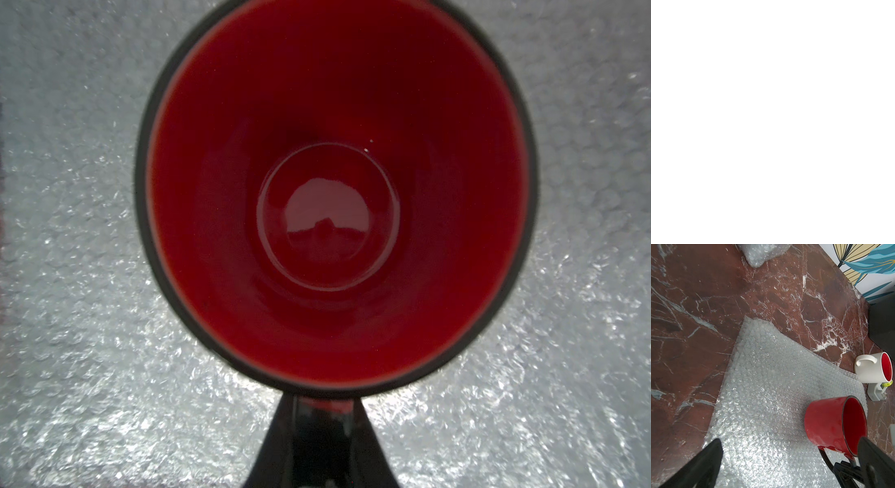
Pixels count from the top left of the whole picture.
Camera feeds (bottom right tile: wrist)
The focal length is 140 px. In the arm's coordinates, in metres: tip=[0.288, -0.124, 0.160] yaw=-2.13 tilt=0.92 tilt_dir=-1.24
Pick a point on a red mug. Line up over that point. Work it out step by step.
Red mug: at (825, 423)
Spot straight below the gripper: (728, 417)
Offset right in the picture ≈ 0.137 m
Offset up in the picture ≈ -0.014 m
Picture right, in the arm's axes = (cos(yaw), sin(yaw)) = (cos(-2.13), sin(-2.13)) = (-0.531, -0.848)
Picture up, in the arm's axes = (-sin(yaw), cos(yaw)) = (0.848, -0.531)
Move = offset right × picture right + offset up × picture up = 0.137 × (-0.531, -0.848) + (-0.014) × (0.848, -0.531) = (-0.085, -0.109) m
Target = tip + move = (0.288, -0.124) + (-0.085, -0.109) = (0.203, -0.233) m
Distance to move = √((-0.085)² + (-0.109)²) = 0.138 m
Lined up before the move (within 0.02 m)? 0.138 ≥ 0.02, so no
